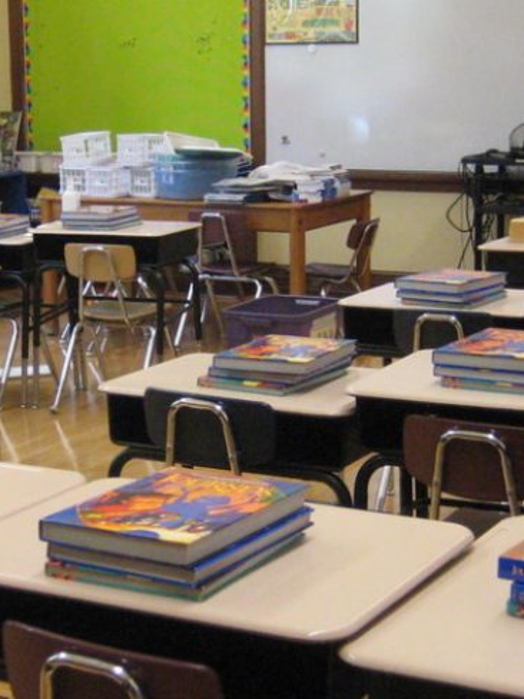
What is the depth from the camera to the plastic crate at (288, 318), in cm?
452.3
